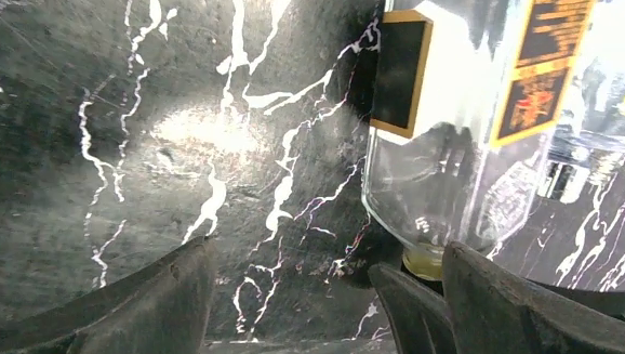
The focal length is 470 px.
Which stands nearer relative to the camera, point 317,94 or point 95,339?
point 95,339

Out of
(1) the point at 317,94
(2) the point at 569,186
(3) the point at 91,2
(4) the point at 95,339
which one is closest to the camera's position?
(4) the point at 95,339

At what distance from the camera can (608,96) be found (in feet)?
0.69

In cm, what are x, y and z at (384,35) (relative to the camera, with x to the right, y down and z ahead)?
(3.0, -5.9, 19.5)

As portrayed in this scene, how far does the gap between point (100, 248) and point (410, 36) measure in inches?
5.94

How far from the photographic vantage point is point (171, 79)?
0.596 ft

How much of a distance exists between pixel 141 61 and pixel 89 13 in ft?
0.07

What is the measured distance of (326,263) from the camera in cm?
26.0

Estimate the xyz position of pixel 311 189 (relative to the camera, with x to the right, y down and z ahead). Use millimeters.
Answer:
(0, 7, 234)

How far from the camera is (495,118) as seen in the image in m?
0.17

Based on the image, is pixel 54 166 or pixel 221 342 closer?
pixel 54 166

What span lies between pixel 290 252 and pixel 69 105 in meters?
0.12

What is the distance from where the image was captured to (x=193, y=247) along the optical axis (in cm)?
13.7

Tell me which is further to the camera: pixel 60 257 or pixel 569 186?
pixel 569 186

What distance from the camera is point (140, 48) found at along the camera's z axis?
172 millimetres

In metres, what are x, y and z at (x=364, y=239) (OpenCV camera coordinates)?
(0.030, 0.036, 0.268)

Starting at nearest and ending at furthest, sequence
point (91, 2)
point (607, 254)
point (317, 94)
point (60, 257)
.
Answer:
point (91, 2) → point (60, 257) → point (317, 94) → point (607, 254)

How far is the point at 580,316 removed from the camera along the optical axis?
8.3cm

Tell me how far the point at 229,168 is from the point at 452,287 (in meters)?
0.11

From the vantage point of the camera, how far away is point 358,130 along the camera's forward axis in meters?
0.23

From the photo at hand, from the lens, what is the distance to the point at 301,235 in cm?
24.3

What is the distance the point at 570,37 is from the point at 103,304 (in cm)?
17.1

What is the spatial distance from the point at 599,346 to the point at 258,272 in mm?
190
